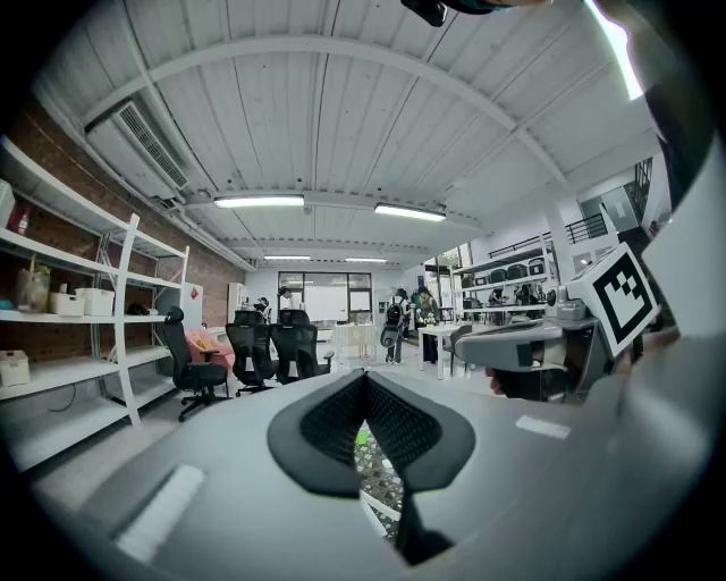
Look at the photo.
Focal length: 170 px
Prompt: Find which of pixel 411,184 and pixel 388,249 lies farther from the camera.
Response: Pixel 388,249.

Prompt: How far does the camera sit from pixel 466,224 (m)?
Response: ~3.08 m.

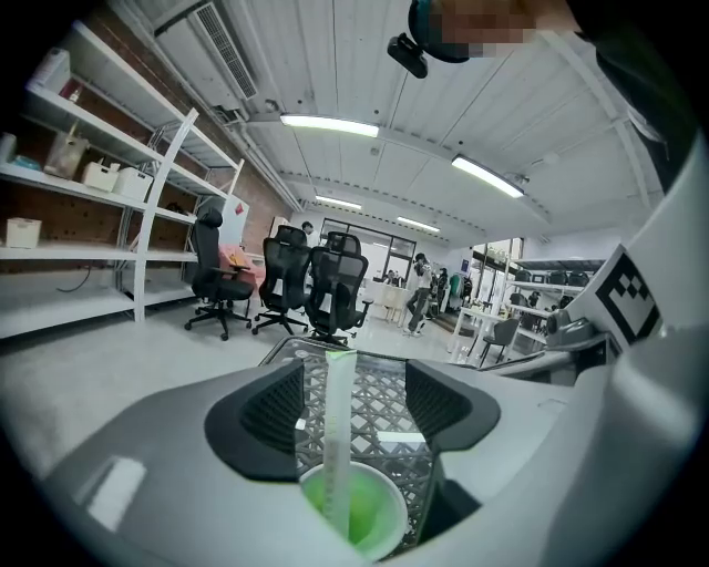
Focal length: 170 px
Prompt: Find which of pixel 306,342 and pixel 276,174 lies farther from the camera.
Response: Pixel 276,174.

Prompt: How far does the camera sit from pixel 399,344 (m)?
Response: ~2.33 m.

